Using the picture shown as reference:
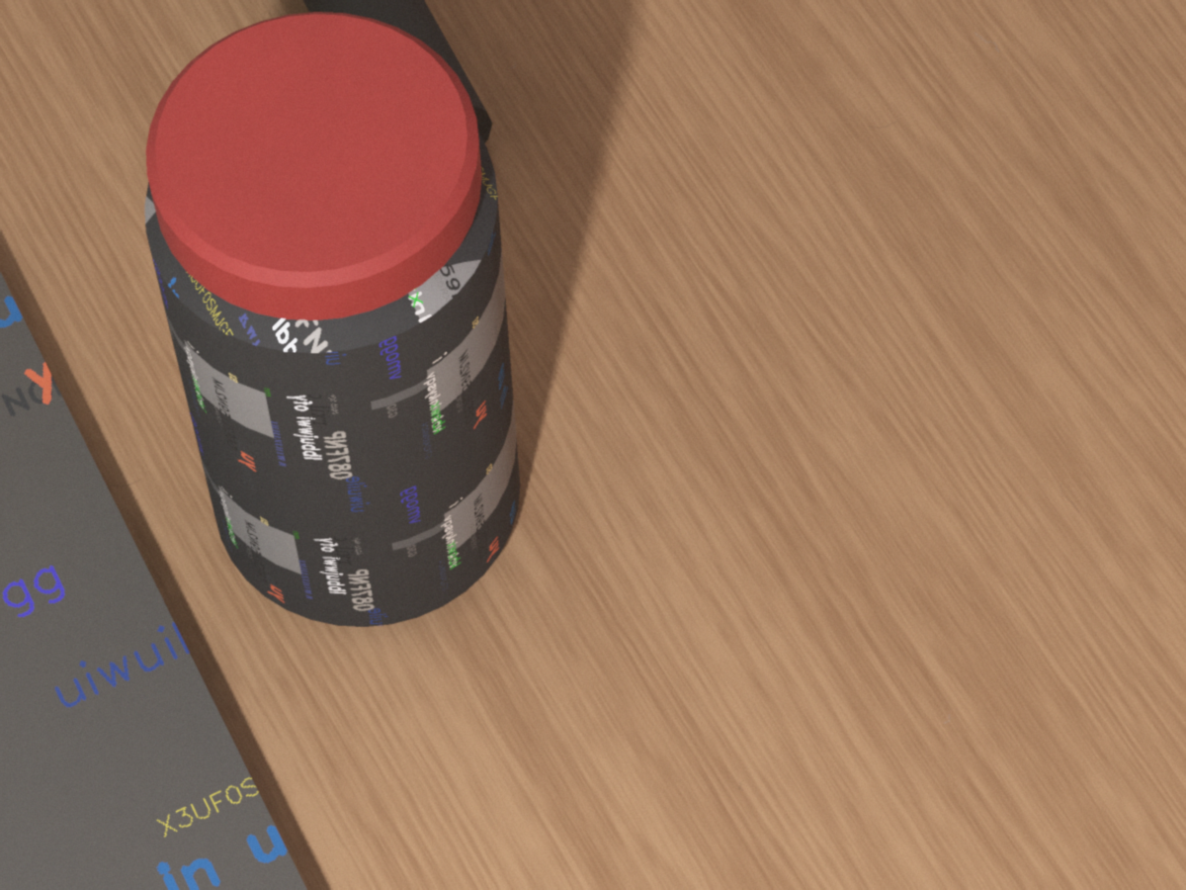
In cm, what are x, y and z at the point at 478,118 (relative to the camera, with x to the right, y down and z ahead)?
(-2.6, -7.3, 76.4)

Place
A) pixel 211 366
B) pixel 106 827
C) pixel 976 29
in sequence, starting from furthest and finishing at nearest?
1. pixel 976 29
2. pixel 106 827
3. pixel 211 366

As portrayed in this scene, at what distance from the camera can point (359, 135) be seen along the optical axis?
0.617m

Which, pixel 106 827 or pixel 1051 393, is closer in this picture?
pixel 106 827

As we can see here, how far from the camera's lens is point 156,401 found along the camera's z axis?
29.49 inches

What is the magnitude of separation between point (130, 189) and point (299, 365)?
169 mm

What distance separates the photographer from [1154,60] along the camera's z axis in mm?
789

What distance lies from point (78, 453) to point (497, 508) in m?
0.093

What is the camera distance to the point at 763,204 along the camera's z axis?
77.1 centimetres

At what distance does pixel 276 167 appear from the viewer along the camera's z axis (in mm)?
614

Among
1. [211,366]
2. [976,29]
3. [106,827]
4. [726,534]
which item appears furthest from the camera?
[976,29]

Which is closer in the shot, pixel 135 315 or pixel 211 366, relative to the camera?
pixel 211 366

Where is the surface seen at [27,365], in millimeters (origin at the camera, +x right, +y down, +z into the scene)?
(-122, -17, 738)

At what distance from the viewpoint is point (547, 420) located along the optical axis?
745 mm

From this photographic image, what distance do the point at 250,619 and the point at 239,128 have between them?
0.141 metres

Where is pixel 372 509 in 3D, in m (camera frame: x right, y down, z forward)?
(-0.043, 0.013, 0.670)

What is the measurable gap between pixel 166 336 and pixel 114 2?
0.094 m

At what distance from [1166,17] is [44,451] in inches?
10.95

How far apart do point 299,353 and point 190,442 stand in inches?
5.16

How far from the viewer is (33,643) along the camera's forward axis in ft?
2.312

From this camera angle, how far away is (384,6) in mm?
769

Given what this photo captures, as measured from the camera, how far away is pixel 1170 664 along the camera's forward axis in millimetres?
713
